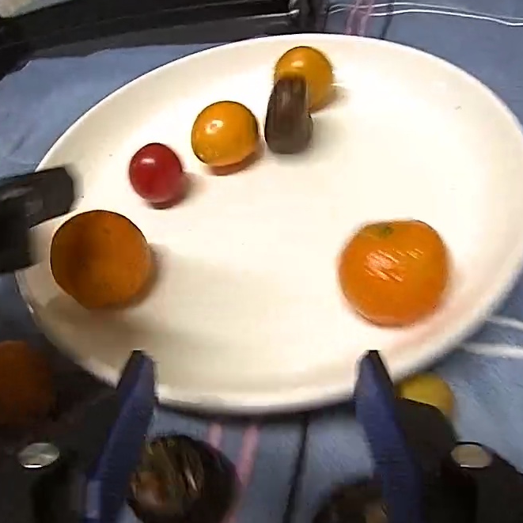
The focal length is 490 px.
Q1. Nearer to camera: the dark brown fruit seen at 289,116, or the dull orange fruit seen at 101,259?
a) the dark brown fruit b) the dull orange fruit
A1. b) the dull orange fruit

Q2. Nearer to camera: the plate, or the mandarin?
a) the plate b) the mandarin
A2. b) the mandarin

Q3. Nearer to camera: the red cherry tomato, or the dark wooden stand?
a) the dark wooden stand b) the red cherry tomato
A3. b) the red cherry tomato

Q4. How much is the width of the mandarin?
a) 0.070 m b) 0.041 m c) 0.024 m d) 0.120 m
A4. b) 0.041 m

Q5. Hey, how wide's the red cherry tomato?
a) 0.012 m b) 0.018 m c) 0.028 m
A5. c) 0.028 m

